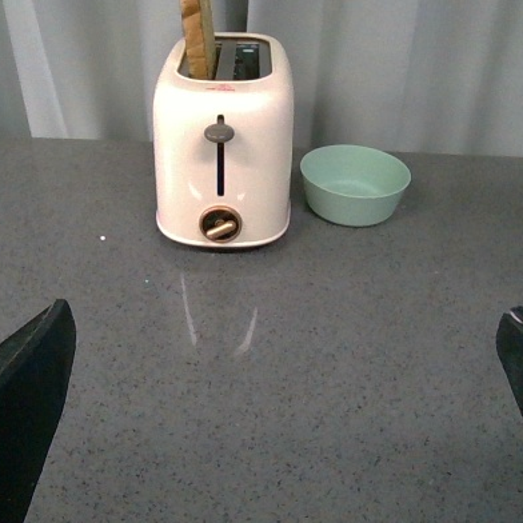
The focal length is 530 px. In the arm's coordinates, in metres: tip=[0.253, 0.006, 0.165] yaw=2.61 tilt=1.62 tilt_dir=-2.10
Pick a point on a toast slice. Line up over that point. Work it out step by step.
Toast slice: at (196, 24)
Going straight down, the gripper lands: below the picture
Error right in the picture: about -0.043 m
Error up in the picture: about 0.430 m
Picture right, in the arm's axes = (cos(yaw), sin(yaw)) = (cos(2.61), sin(2.61)) = (-0.862, 0.507)
Picture up, in the arm's axes = (-sin(yaw), cos(yaw)) = (-0.507, -0.862)
Move = error right * picture right + error up * picture up = -0.043 * (-0.862, 0.507) + 0.430 * (-0.507, -0.862) = (-0.181, -0.392) m
Goal = tip + move = (0.253, 0.006) + (-0.181, -0.392) = (0.072, -0.386) m
Distance to move = sqrt((-0.181)^2 + (-0.392)^2) = 0.432 m
Lined up to begin with (within 0.02 m)? 0.432 >= 0.02, so no
